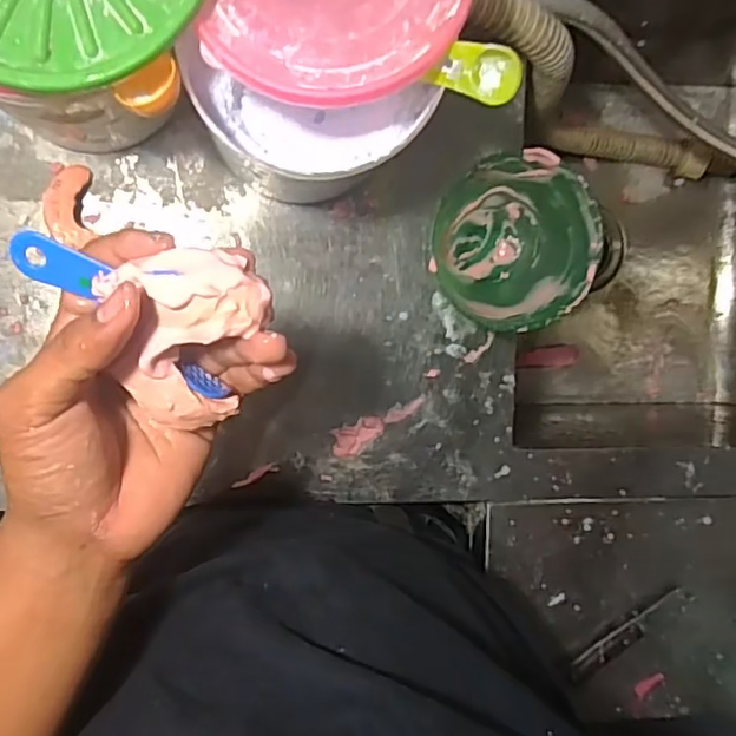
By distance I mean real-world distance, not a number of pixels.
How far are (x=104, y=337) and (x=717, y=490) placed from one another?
1.799 feet

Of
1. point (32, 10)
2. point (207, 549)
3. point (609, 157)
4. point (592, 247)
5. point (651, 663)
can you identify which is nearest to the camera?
point (32, 10)

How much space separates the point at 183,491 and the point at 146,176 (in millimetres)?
309

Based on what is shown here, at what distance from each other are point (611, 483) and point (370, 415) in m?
0.22

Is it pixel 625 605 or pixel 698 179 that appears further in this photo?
pixel 698 179

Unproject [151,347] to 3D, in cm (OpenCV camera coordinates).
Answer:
(-8.8, -0.8, 26.5)

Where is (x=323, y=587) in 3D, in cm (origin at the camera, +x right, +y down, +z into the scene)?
(-2.5, 12.0, 36.1)

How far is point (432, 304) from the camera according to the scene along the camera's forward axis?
22.04 inches

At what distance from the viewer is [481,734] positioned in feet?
0.97

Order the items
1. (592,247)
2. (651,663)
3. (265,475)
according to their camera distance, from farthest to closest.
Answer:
(651,663) > (265,475) > (592,247)

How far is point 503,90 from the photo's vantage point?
0.38 meters

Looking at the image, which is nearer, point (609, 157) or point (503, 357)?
point (503, 357)

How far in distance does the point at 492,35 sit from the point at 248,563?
408 millimetres

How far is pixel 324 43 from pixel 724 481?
19.23 inches

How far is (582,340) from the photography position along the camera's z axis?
88.6cm

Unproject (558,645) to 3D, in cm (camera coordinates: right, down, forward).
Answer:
(15.9, 23.8, 58.6)

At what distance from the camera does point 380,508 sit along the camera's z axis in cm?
53.8

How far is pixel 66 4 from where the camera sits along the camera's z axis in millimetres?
343

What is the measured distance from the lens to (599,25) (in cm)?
57.7

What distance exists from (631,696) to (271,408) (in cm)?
40.4

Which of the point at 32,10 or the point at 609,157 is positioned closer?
the point at 32,10

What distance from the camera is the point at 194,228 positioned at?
0.53 metres

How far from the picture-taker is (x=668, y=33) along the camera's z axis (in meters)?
0.85
